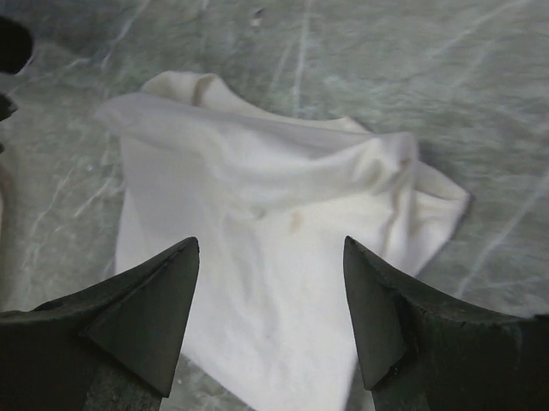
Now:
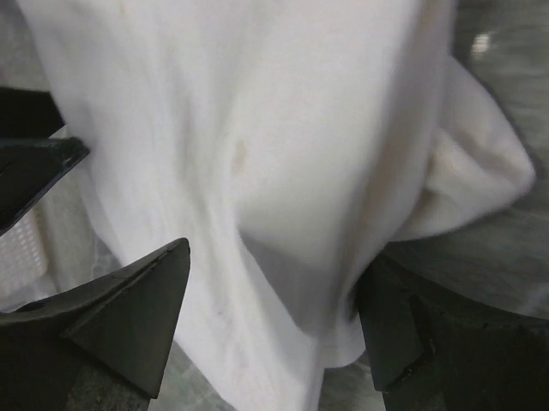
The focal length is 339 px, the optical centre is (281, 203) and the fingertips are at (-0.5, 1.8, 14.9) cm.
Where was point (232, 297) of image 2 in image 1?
[278, 322]
